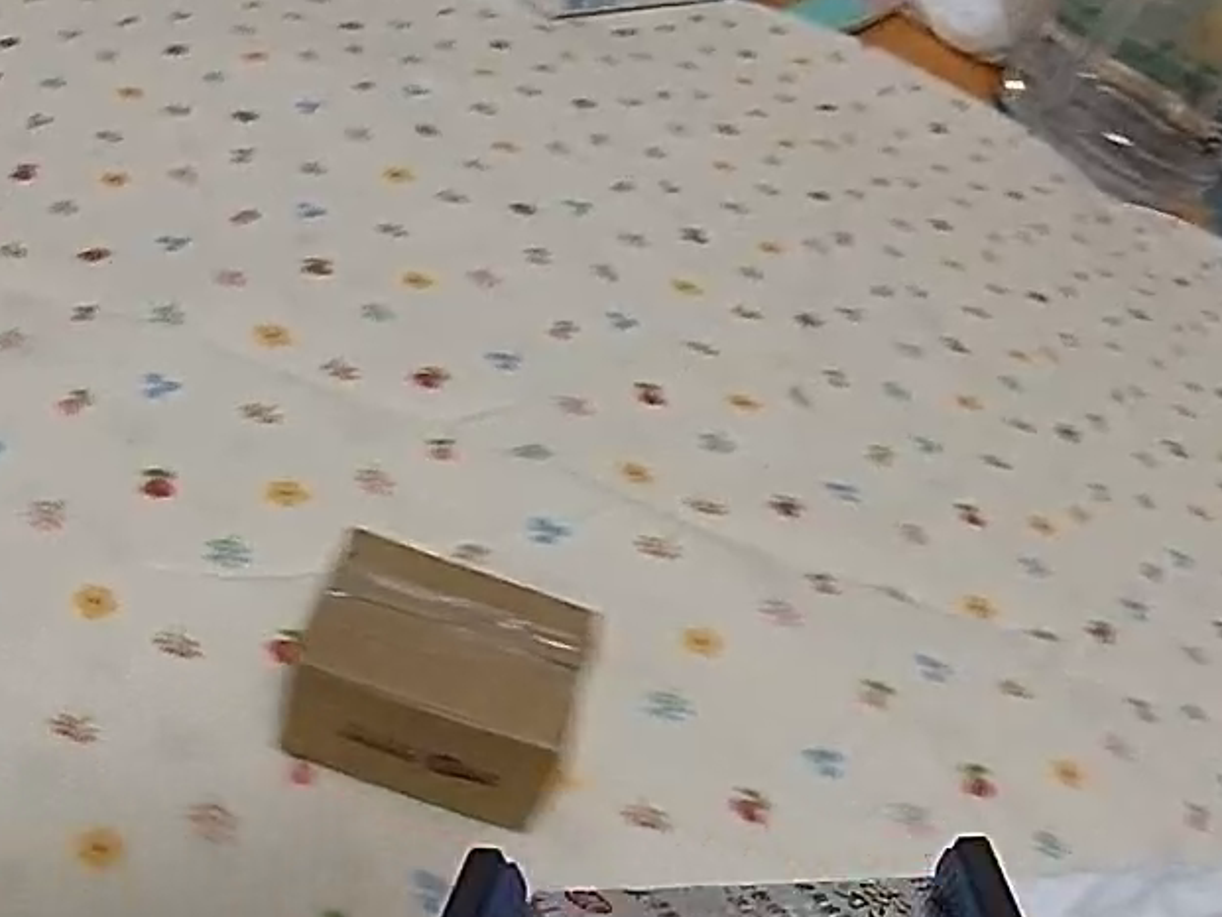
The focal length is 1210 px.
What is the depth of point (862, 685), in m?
0.258
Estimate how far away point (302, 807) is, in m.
0.190
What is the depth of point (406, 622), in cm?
19.1
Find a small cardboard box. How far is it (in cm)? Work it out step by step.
Pixel: (431, 683)
Endpoints: (303, 635), (567, 726)
Span in the image = sqrt((567 - 303)^2 + (726 - 635)^2) = 279 px
True span ≈ 4.4 cm
Distance from the camera = focal length * true span / span in the image = 1210 * 4.4 / 279 = 19.1 cm
